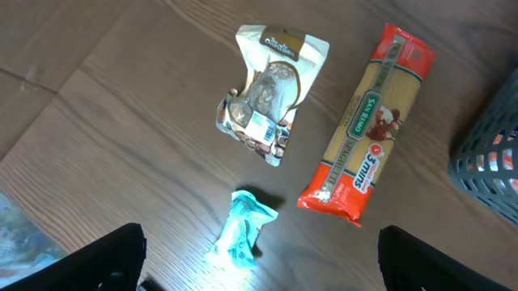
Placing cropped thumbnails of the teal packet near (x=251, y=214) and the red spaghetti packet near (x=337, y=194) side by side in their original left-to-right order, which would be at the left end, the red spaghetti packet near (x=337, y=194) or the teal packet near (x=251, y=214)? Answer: the teal packet
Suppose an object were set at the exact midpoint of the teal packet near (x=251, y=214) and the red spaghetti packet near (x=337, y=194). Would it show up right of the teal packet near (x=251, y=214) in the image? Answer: yes
